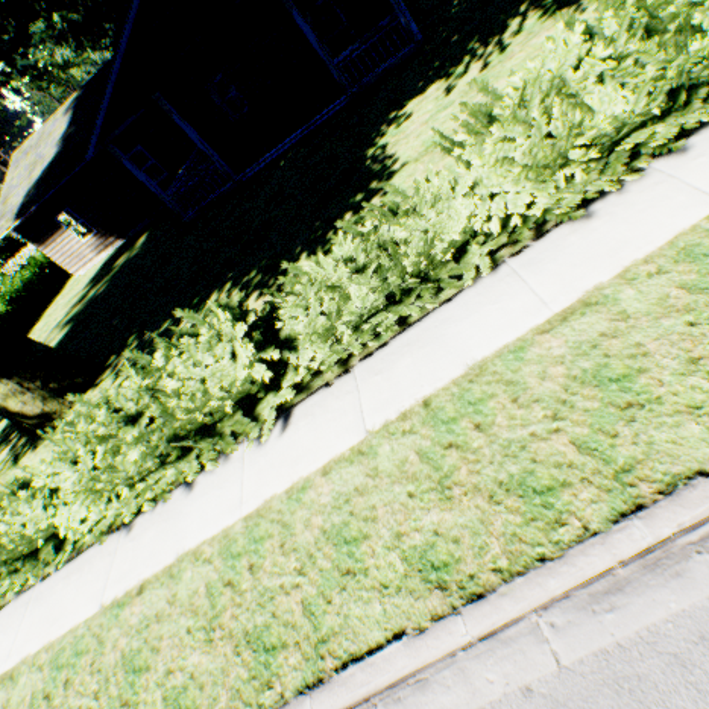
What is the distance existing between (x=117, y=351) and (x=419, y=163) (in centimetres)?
915

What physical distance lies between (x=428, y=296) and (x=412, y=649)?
3.45 meters

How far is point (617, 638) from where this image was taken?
2.92m

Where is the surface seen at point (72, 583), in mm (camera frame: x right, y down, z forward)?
(-3752, 3035, 7064)

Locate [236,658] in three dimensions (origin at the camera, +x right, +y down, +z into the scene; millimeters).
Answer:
(-1007, 2615, 4521)

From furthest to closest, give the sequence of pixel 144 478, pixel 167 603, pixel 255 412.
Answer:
pixel 144 478
pixel 255 412
pixel 167 603

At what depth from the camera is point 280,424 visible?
6.27m

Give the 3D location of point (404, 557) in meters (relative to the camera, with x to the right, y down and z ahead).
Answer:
(0.42, 1.62, 4.02)

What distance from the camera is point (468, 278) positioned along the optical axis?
546 centimetres

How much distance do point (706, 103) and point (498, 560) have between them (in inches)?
204

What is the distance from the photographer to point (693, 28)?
4438 mm

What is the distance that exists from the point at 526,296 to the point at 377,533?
107 inches

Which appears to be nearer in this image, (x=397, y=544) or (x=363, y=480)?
(x=397, y=544)

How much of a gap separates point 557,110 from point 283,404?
15.6 ft

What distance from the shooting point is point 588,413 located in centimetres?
371

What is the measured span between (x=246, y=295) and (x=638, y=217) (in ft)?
24.2

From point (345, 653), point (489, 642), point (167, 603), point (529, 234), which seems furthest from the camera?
point (167, 603)

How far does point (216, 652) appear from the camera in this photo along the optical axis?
15.4 ft

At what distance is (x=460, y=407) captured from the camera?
4.56 meters

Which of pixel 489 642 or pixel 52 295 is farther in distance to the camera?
pixel 52 295

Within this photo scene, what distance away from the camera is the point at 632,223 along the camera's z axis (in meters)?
4.55

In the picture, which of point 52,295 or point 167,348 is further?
point 52,295

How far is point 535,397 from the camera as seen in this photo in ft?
13.5
